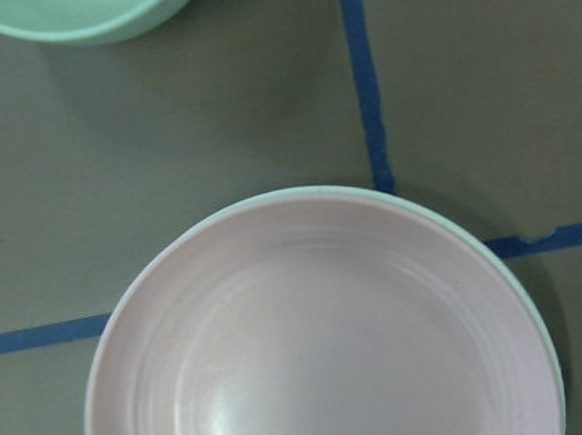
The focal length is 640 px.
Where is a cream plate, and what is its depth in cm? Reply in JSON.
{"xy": [326, 383], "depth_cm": 29.9}
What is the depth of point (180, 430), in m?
0.302
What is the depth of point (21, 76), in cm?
29.9
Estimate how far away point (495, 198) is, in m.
0.288
